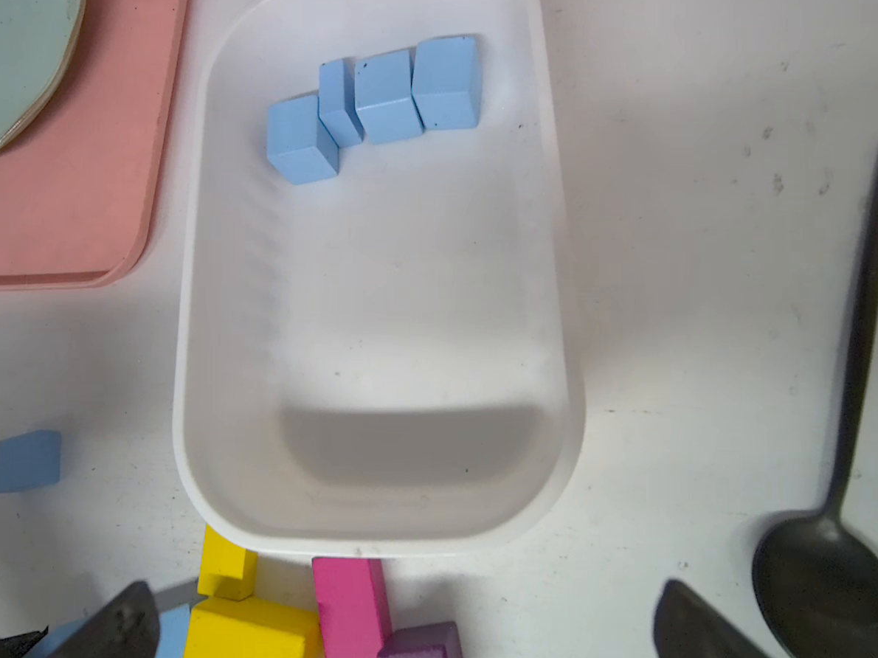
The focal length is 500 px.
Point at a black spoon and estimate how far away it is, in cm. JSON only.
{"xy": [825, 588], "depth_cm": 18.1}
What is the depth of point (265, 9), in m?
0.248
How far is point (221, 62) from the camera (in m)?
0.249
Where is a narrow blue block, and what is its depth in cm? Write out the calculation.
Position in the image: (388, 114)
Edge pixels: (355, 103), (411, 93)
Size in pixels = sqrt((411 - 355)^2 + (103 - 93)^2) = 57 px
Real size ≈ 2.9 cm
Depth = focal length * real size / size in pixels = 500 * 2.9 / 57 = 25.4 cm
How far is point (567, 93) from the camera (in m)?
0.264
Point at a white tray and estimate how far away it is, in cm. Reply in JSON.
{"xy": [378, 381], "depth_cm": 25.5}
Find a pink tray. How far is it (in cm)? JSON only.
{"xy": [38, 219], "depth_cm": 34.2}
